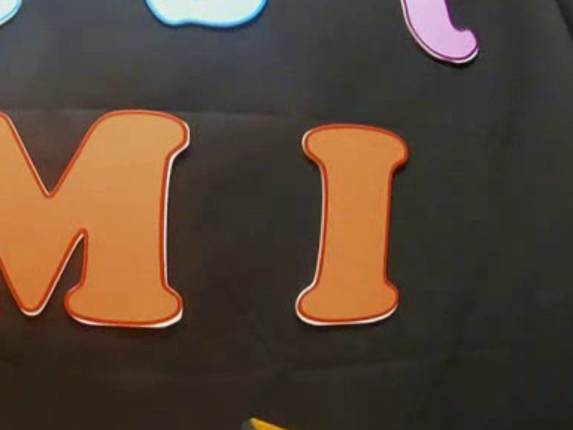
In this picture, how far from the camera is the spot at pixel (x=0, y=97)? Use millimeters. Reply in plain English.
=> Along the camera's viewing axis, the spot at pixel (x=0, y=97) is 519 millimetres out.
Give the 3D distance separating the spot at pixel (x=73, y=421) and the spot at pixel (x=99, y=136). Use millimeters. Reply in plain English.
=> The spot at pixel (x=73, y=421) and the spot at pixel (x=99, y=136) are 431 millimetres apart.
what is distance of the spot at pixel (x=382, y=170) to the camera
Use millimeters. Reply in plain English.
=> In this image, the depth of the spot at pixel (x=382, y=170) is roughly 672 millimetres.
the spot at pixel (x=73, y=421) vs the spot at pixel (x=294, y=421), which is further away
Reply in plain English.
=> Of the spot at pixel (x=73, y=421) and the spot at pixel (x=294, y=421), the one sitting further away is the spot at pixel (x=294, y=421).
